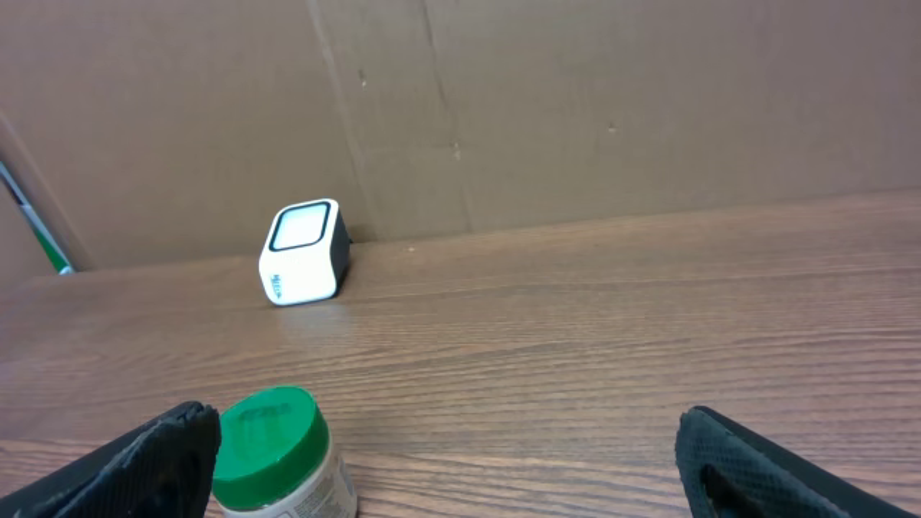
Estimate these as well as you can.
<question>The gripper should point straight at the jar near x=282, y=479. How far must it move in each in-plane direction? Use mm. A rough figure will do.</question>
<answer>Left 89 mm / down 129 mm.</answer>
<question>How far should I advance the hand so its fingertips are level with the jar near x=282, y=479? Use mm. A rough figure will do.</question>
<answer>About 95 mm.</answer>
